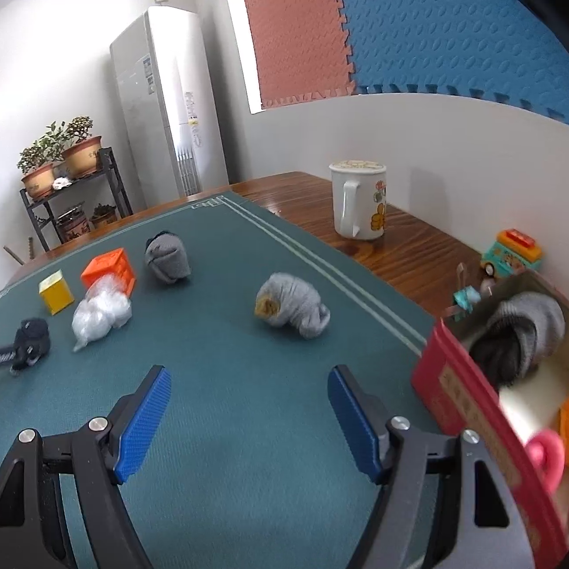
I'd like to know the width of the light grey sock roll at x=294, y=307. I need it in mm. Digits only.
40
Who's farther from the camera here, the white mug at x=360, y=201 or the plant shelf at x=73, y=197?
plant shelf
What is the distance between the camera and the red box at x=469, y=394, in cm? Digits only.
10.2
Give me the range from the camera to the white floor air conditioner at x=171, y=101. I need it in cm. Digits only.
97.6
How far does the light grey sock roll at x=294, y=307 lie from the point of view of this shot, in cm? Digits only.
21.2
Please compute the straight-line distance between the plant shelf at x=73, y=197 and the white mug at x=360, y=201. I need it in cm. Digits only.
180.6
